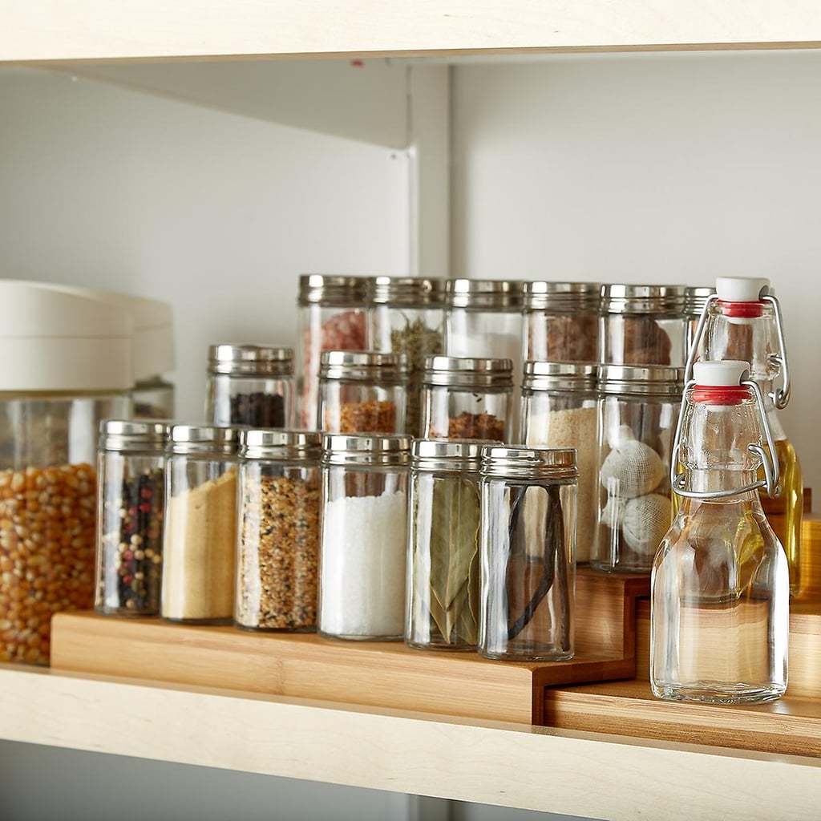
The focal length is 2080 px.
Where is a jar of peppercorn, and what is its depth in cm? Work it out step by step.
Position in the image: (131, 516)
Edge pixels: (127, 615), (132, 421)
Size in pixels = √((132 − 127)² + (615 − 421)²) = 194 px
Physical size ≈ 10.8 cm
Distance from the camera = focal length × physical size / size in pixels = 2080 × 10.8 / 194 = 115.8 cm
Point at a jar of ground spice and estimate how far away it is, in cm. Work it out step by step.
Position in the image: (278, 529)
Edge pixels: (275, 628), (281, 431)
Size in pixels = √((281 − 275)² + (628 − 431)²) = 197 px
Physical size ≈ 10.5 cm
Distance from the camera = focal length × physical size / size in pixels = 2080 × 10.5 / 197 = 110.9 cm
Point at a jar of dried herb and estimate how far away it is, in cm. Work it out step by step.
Position in the image: (527, 553)
Edge pixels: (526, 660), (527, 448)
Size in pixels = √((527 − 526)² + (660 − 448)²) = 212 px
Physical size ≈ 10.5 cm
Distance from the camera = focal length × physical size / size in pixels = 2080 × 10.5 / 212 = 103.0 cm
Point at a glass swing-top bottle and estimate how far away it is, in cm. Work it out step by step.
Position in the image: (719, 552)
Edge pixels: (719, 703), (724, 363)
Size in pixels = √((724 − 719)² + (703 − 363)²) = 340 px
Physical size ≈ 16.3 cm
Distance from the camera = focal length × physical size / size in pixels = 2080 × 16.3 / 340 = 99.7 cm
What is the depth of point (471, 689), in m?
1.027
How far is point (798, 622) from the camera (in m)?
1.030
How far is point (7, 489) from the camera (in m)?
1.166
